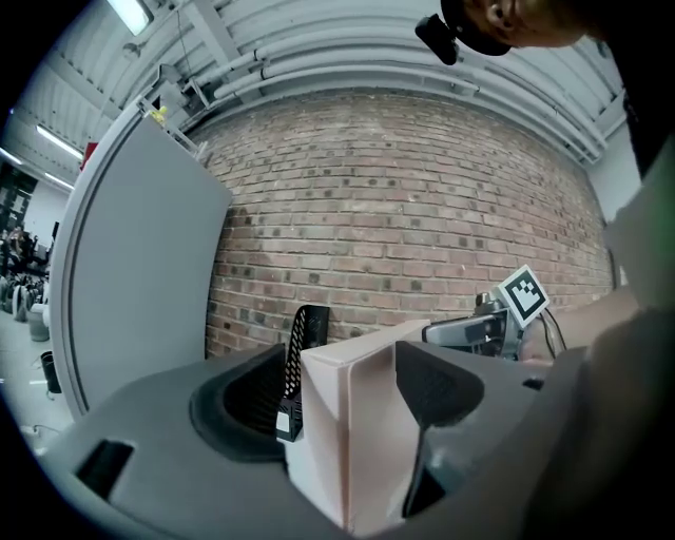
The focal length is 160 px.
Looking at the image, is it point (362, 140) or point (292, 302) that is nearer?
point (292, 302)

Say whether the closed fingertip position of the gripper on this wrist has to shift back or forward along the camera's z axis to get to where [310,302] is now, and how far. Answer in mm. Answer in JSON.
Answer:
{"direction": "forward", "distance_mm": 441}

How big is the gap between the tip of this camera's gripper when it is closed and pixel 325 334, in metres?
0.442

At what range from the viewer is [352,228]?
0.578 metres

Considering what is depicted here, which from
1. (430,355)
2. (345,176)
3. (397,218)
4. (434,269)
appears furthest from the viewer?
(345,176)

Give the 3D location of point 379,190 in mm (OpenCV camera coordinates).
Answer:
(160, -311, 592)

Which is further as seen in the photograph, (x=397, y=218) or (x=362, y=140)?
(x=362, y=140)

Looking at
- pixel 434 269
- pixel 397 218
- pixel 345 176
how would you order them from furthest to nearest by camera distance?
pixel 345 176, pixel 397 218, pixel 434 269

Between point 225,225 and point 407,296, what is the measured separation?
2.803 feet

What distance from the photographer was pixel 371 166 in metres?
0.616

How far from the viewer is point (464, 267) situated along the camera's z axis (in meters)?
0.503

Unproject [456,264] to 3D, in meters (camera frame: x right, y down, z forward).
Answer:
(0.430, -0.013, 0.509)

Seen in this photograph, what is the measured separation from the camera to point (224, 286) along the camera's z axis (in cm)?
60.4

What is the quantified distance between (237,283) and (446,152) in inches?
44.79

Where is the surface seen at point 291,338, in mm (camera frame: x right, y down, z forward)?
(-136, 202, 424)

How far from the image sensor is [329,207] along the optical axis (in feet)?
1.983

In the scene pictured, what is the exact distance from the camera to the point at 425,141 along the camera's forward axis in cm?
61.0

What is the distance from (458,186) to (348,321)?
0.728 meters

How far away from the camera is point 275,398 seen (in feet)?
0.218

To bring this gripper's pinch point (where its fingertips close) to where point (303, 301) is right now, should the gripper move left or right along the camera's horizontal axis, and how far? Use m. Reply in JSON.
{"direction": "left", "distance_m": 0.137}

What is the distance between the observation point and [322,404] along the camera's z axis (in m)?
0.071

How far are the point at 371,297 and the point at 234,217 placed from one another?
708 mm

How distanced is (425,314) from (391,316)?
0.393ft

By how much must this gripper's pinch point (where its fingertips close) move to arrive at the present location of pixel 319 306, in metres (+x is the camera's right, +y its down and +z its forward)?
(-0.077, 0.080, 0.426)

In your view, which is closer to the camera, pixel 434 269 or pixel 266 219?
pixel 434 269

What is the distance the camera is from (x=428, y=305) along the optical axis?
50.0 cm

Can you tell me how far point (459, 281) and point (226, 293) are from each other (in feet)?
3.050
